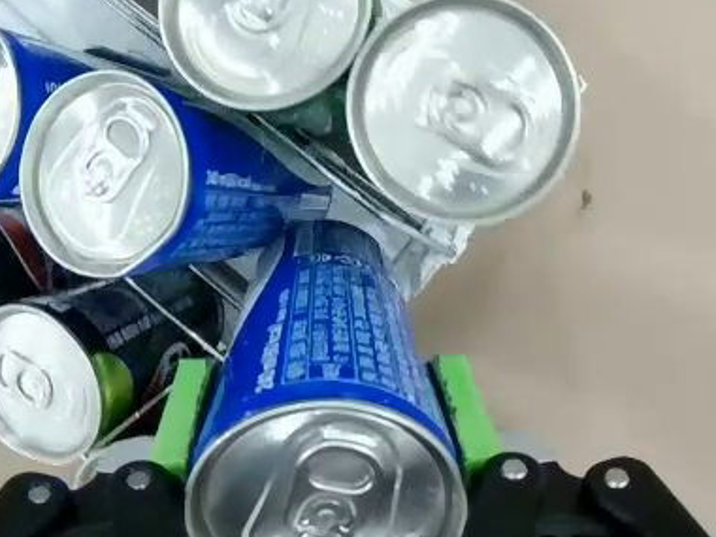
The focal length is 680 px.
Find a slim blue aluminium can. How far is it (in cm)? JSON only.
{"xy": [138, 181], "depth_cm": 16.0}
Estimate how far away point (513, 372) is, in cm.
28.7
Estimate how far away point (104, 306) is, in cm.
21.3
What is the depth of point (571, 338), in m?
0.28
